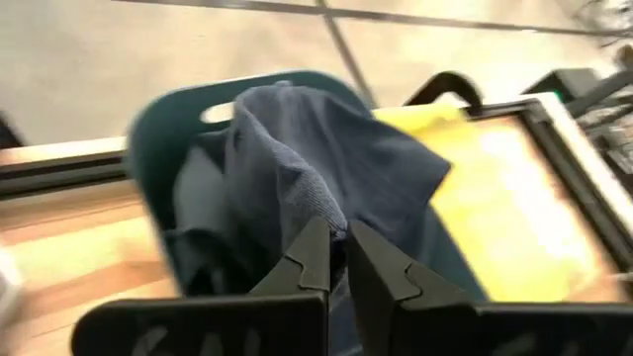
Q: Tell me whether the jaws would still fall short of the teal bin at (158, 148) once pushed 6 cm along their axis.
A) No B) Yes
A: B)
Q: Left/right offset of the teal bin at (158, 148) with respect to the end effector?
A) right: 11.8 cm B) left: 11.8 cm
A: B)
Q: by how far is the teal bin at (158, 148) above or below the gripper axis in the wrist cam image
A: Up: 0.3 cm
